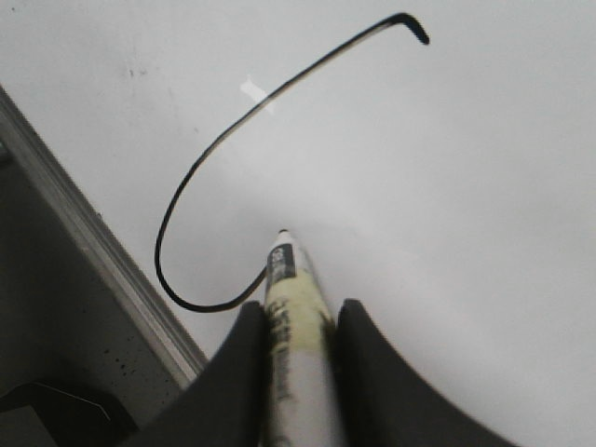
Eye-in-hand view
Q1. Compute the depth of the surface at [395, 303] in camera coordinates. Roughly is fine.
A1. ~0.17 meters

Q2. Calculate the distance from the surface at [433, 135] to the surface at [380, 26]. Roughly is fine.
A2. ~0.05 meters

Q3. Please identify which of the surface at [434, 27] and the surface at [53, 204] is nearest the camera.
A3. the surface at [434, 27]

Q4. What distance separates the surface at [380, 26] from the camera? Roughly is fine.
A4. ~0.17 meters

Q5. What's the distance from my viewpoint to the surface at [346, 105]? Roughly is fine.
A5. ~0.18 meters

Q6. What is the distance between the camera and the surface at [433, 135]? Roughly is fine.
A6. ~0.16 meters

